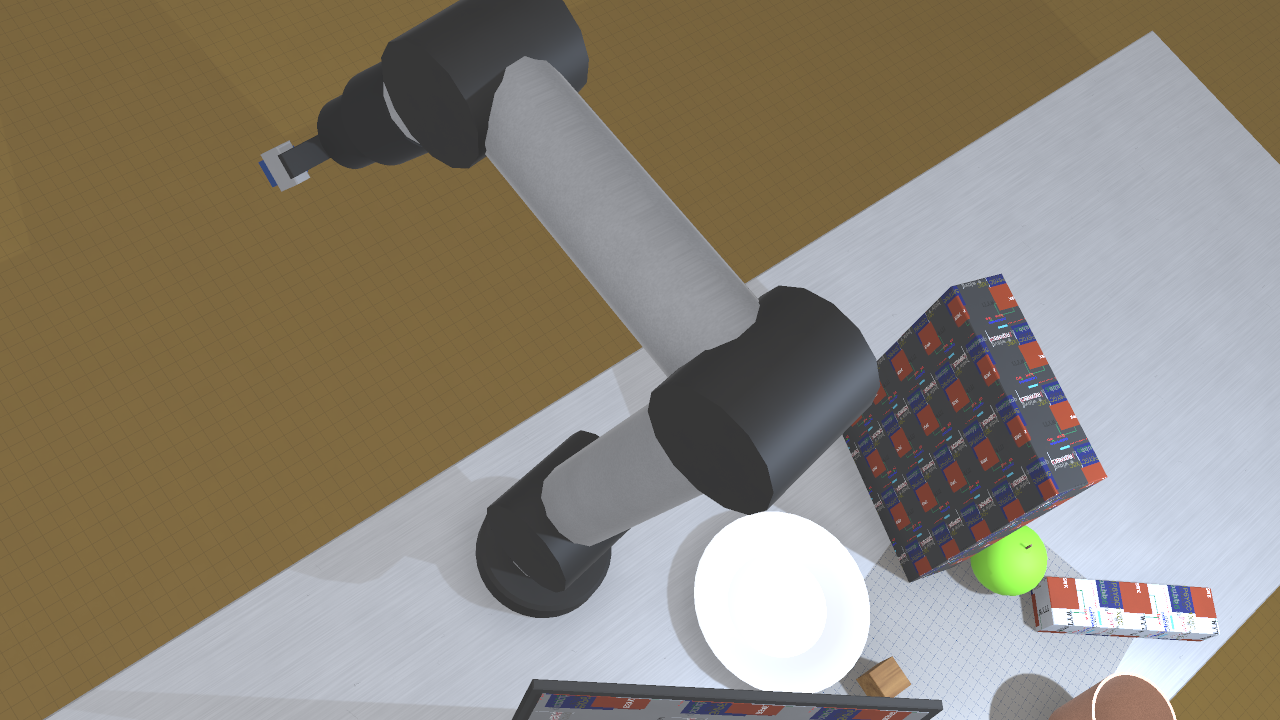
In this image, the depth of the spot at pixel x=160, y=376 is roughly 1.92 metres.
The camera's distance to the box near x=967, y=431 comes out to 1.14 metres.
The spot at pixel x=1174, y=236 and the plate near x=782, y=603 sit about 0.77 metres from each other.
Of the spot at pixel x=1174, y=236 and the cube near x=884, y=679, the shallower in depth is the cube near x=884, y=679.
